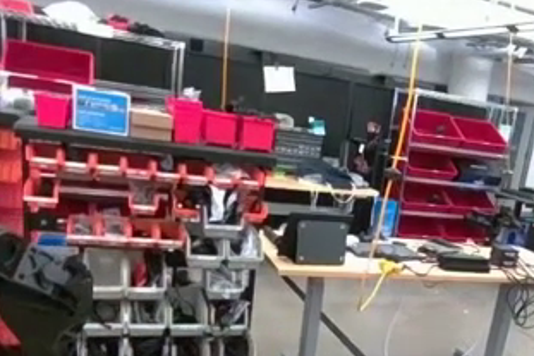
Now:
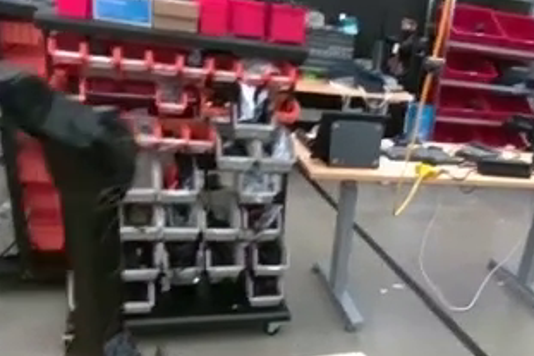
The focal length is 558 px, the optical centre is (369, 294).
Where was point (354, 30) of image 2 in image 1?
[322, 131]
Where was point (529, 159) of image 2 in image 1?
[488, 254]
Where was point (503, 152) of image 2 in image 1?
[464, 247]
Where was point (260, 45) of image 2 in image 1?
[231, 152]
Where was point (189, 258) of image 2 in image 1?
[155, 354]
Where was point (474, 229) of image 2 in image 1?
[440, 318]
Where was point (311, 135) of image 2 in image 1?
[279, 232]
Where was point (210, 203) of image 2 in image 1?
[177, 299]
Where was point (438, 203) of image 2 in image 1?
[404, 295]
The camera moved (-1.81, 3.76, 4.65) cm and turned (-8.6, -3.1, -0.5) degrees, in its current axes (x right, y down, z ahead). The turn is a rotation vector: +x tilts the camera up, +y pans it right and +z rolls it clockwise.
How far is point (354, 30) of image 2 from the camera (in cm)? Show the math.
Match in image 1: (322, 131)
Lens distortion: small
Corrected for the turn = (322, 131) rotated by (8.6, 3.1, 0.5) degrees = (352, 36)
Disparity in y = 36 - 30 = 6 px, too small to triangulate
Estimated depth ~ 492.5 cm
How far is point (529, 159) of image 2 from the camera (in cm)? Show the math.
Match in image 1: (488, 254)
Lens distortion: small
Corrected for the turn = (488, 254) rotated by (8.6, 3.1, 0.5) degrees = (524, 168)
Disparity in y = 168 - 159 = 9 px, too small to triangulate
Estimated depth ~ 285.8 cm
